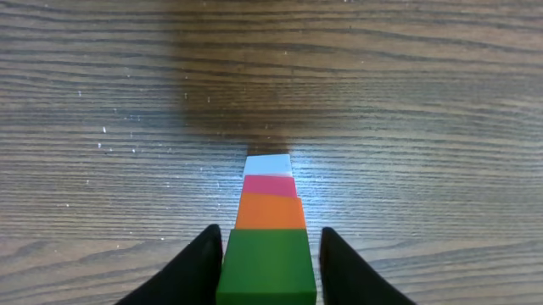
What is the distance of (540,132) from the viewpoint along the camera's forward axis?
16.2 centimetres

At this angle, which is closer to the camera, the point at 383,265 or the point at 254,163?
the point at 254,163

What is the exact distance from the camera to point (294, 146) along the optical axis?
16.5cm

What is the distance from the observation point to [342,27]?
143mm

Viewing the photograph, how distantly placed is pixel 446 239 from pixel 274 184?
0.458 ft

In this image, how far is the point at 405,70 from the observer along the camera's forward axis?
0.492 feet

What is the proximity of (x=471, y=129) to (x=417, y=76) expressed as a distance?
47 mm

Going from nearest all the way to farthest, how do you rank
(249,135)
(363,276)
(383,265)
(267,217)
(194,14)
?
1. (363,276)
2. (267,217)
3. (194,14)
4. (249,135)
5. (383,265)

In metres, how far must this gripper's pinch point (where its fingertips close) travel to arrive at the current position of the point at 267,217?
0.008

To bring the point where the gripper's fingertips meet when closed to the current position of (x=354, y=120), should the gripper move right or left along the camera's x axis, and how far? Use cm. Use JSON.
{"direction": "right", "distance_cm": 4.8}

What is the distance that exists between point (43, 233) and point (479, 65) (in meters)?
0.289

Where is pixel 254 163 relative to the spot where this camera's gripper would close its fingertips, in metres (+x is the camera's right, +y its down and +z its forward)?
(-0.009, -0.026, 0.057)

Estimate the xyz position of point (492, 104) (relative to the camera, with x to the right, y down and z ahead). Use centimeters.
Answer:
(12.6, -2.9, 15.7)

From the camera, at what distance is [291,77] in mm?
152

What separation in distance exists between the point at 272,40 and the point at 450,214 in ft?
0.517

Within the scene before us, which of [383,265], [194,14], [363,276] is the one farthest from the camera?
[383,265]

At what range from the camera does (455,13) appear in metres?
0.141

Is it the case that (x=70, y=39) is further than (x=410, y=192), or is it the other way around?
(x=410, y=192)

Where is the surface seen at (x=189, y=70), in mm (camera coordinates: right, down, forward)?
(-44, -46, 150)

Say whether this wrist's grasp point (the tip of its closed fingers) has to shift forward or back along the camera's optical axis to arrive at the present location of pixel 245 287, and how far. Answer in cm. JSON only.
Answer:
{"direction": "back", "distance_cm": 3.1}

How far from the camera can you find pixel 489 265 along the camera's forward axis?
19.5 cm

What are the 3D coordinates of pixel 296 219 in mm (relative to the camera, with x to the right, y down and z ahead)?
(9, 23, 99)

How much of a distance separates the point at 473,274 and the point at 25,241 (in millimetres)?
315

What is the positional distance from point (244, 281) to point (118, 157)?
0.437 ft

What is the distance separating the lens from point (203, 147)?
166 millimetres

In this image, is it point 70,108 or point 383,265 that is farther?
point 383,265

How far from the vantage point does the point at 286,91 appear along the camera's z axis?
15.4cm
